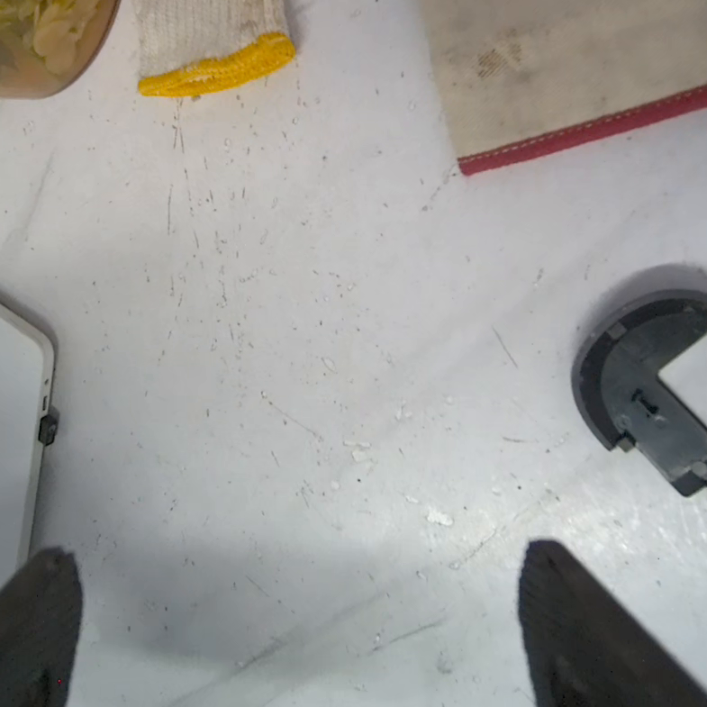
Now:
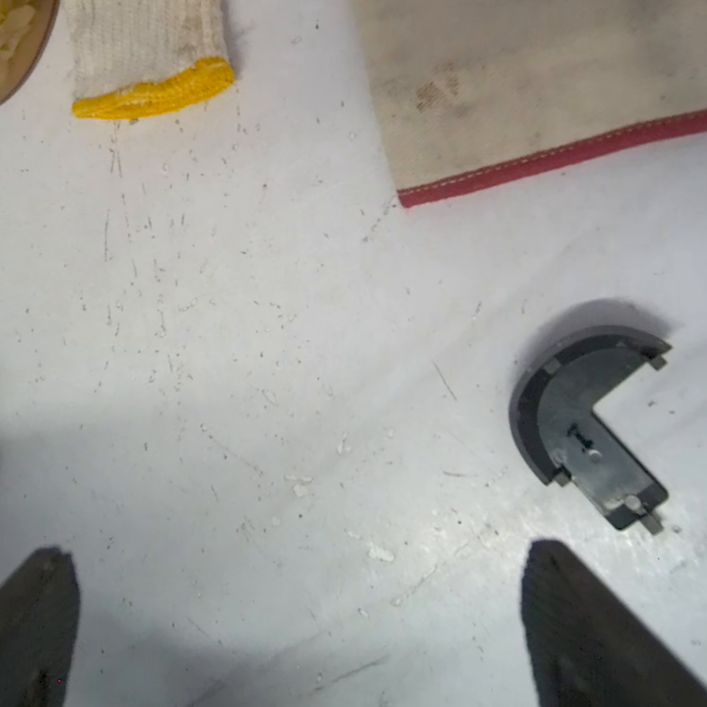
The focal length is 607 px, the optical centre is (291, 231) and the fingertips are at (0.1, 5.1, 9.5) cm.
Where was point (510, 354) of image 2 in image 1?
[573, 320]
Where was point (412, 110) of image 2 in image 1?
[473, 77]
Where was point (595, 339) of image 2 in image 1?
[662, 303]
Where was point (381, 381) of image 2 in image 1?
[440, 348]
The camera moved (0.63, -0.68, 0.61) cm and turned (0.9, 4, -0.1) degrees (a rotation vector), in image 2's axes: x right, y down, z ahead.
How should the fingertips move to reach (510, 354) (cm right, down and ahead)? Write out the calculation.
Same point in image 1: (573, 320)
Lens distortion: small, but non-square pixels can throw off triangulation
Depth ≈ 19.9 cm
Right of the camera ≈ 7.2 cm
Down from the camera ≈ 3.8 cm
Offset = (right, down, depth) - fingertips = (7.2, 3.8, 19.9) - (0.1, 5.1, 9.5) = (7.1, -1.3, 10.4) cm
Between the fingers? no
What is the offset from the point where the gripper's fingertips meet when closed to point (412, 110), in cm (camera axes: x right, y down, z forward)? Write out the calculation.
Same point in image 1: (473, 77)
Lens distortion: small, but non-square pixels can throw off triangulation
Depth ≈ 19.7 cm
Right of the camera ≈ 3.9 cm
Down from the camera ≈ -3.7 cm
Offset = (right, down, depth) - fingertips = (3.9, -3.7, 19.7) - (0.1, 5.1, 9.5) = (3.8, -8.8, 10.2) cm
Between the fingers? no
